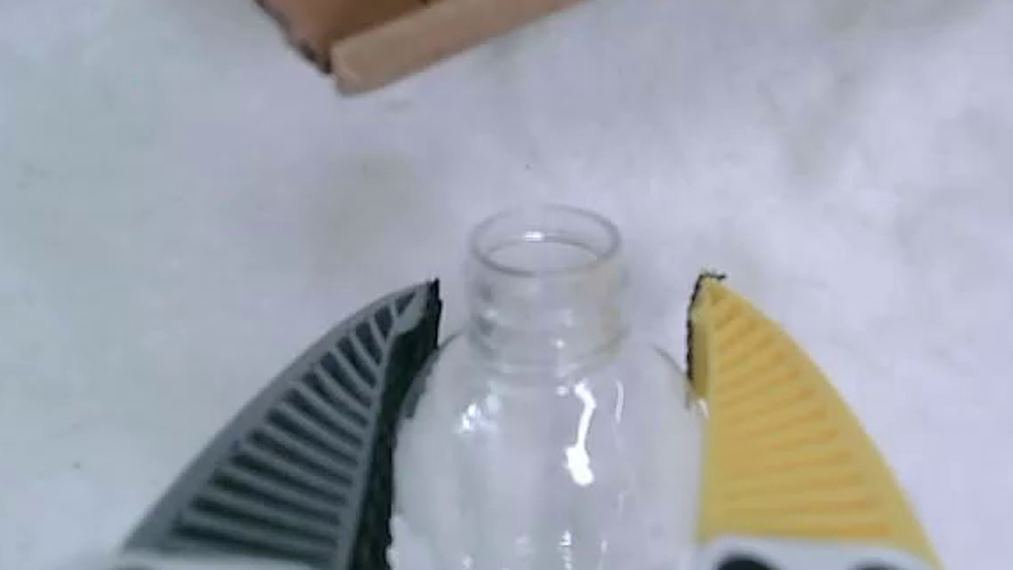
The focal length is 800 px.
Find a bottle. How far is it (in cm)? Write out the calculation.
Location: (548, 443)
Edges: (410, 401), (702, 413)
Apparent span = √((702 − 410)² + (413 − 401)²) = 292 px
Actual span ≈ 3.7 cm
Distance from the camera = focal length × actual span ÷ apparent span = 800 × 3.7 ÷ 292 = 10.1 cm
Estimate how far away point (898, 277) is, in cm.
13.2
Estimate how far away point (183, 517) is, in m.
0.081
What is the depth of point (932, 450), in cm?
13.6
